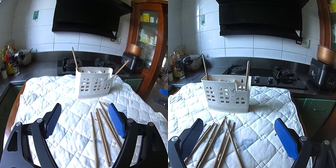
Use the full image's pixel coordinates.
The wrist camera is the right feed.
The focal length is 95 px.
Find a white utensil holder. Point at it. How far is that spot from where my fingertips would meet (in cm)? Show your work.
Where the fingertips would meet: at (238, 119), depth ≈ 12.9 cm
White utensil holder: at (226, 94), depth ≈ 35.9 cm
Ahead = object depth - fingertip depth = 35.9 - 12.9 = 23.0 cm
Right of the fingertips ≈ -4.3 cm
Down from the fingertips ≈ -3.5 cm
Distance = √(ahead² + right² + down²) = √(23.0² + (-4.3)² + (-3.5)²) = 23.7 cm
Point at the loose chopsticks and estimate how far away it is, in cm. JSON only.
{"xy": [222, 141], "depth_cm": 27.1}
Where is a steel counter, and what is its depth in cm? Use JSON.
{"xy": [195, 78], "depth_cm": 82.3}
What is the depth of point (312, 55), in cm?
81.6
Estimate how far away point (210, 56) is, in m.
1.101
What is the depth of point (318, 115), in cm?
61.4
